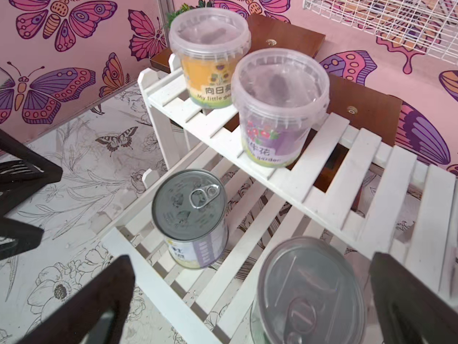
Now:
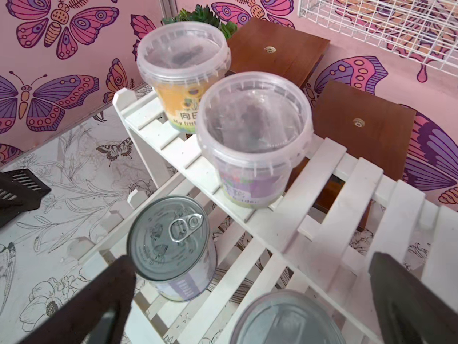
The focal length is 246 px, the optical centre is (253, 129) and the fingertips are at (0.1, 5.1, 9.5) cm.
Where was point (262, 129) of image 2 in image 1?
[288, 92]
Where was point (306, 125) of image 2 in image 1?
[325, 89]
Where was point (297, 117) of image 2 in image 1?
[315, 85]
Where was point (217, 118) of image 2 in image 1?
[248, 85]
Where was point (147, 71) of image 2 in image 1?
[181, 47]
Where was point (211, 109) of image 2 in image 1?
[242, 78]
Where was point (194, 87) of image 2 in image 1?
[221, 62]
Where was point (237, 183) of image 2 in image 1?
[265, 140]
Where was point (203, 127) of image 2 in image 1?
[240, 87]
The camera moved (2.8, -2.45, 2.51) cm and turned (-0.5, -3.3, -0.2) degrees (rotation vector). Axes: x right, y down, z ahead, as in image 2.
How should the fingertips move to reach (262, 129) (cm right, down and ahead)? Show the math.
Same point in image 1: (288, 92)
Lens distortion: small
With the camera's turn undone = (288, 92) rotated by (0.5, 3.3, 0.2) degrees = (303, 90)
Shift in x = 303 − 262 = 41 px
Pixels from centre = 303 − 253 = 50 px
Depth = (focal length × move right − pixels from centre × move ahead) / shift = (246 × 2.8 − 50 × 2.51) / 41 = (688.8 − 125.5) / 41 = 563.3 / 41 = 13.7 cm
Right of the camera = (x − centre x) × depth / focal length = (262 − 253) × 13.7 / 246 = 0.5 cm
Down from the camera = (y − centre y) × depth / focal length = (129 − 129) × 13.7 / 246 = 0.0 cm
From the fingertips = (right, down, depth) − fingertips = (0.5, 0.0, 13.7) − (0.1, 5.1, 9.5) = (0.4, -5.1, 4.2) cm
Would the fingertips close on that exact spot? no
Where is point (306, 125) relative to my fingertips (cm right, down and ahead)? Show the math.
Same point in image 1: (325, 89)
Lens distortion: small, but non-square pixels can throw off triangulation
Estimated depth ≈ 13.4 cm
Right of the camera = (x − centre x) × depth / focal length = (306 − 253) × 13.4 / 246 = 2.9 cm
Down from the camera = (y − centre y) × depth / focal length = (125 − 129) × 13.4 / 246 = -0.2 cm
From the fingertips = (right, down, depth) − fingertips = (2.9, -0.2, 13.4) − (0.1, 5.1, 9.5) = (2.8, -5.3, 3.9) cm
Would the fingertips close on that exact spot? no
